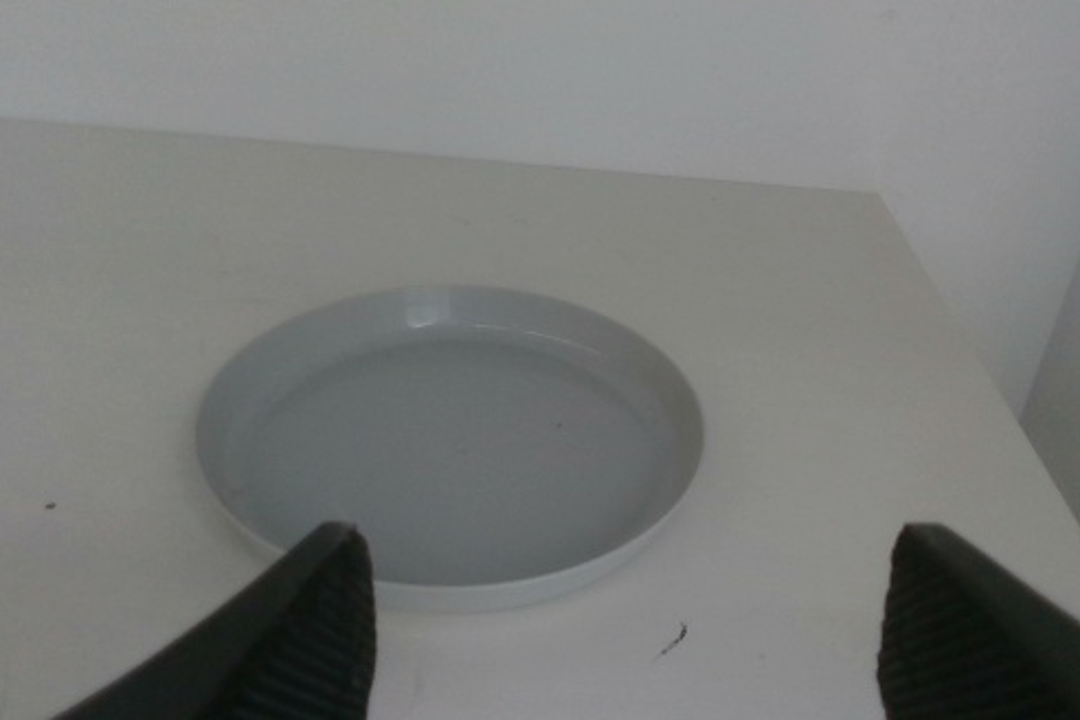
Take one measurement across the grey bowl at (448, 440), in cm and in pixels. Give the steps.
True span ≈ 18.8 cm
Edges: (199, 417), (700, 459)
Span in the image = √((700 − 199)² + (459 − 417)²) = 503 px
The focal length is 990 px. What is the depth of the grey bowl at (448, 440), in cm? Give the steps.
Distance = focal length × true span / span in the image = 990 × 18.8 / 503 = 37.0 cm
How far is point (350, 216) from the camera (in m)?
0.557
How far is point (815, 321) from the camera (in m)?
0.503
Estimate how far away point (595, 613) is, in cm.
32.3
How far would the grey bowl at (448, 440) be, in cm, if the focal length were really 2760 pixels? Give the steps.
Distance = focal length × true span / span in the image = 2760 × 18.8 / 503 = 103.2 cm
